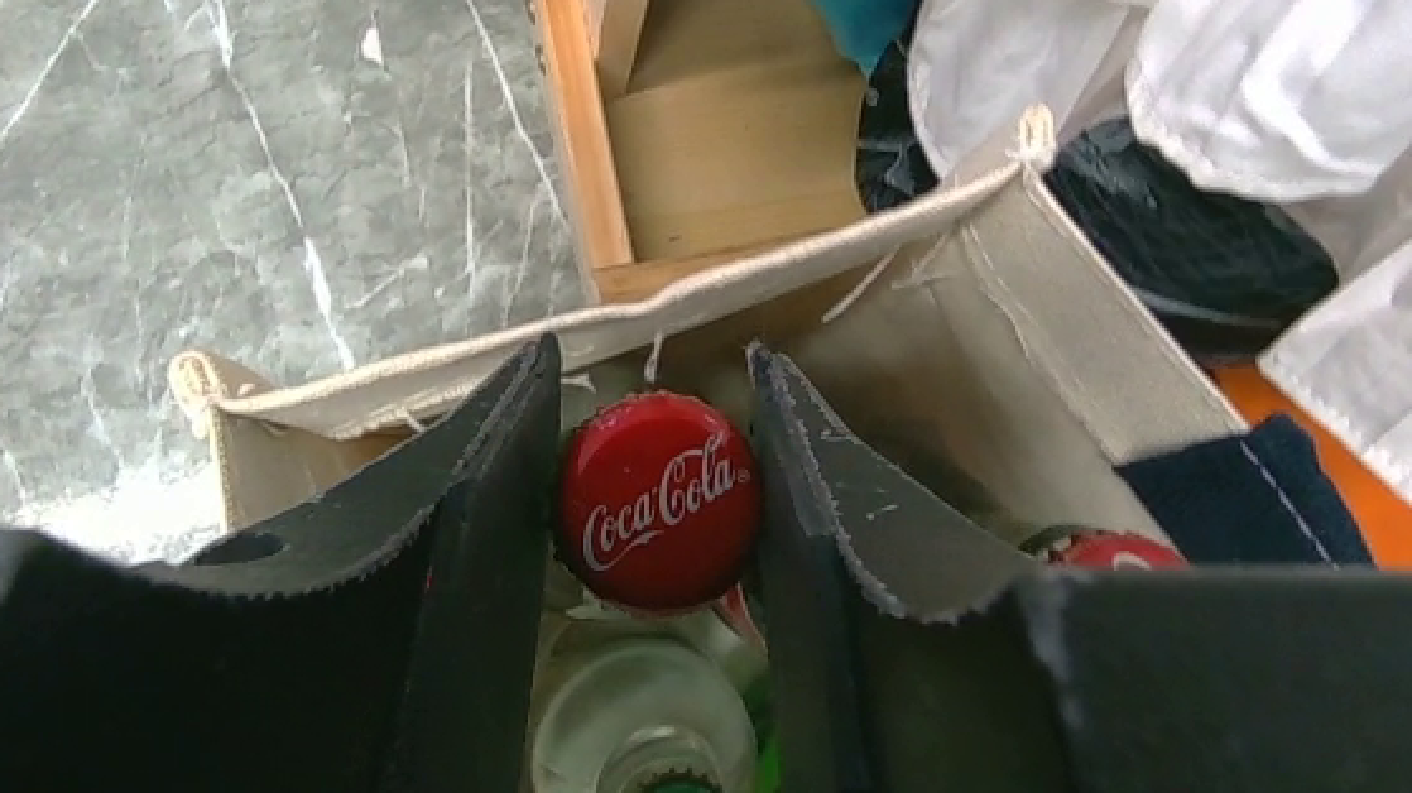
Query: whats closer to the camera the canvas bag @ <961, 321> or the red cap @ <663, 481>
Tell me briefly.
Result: the red cap
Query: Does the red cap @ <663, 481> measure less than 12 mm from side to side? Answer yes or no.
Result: No
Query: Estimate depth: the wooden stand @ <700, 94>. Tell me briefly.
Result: Somewhere near 430 mm.
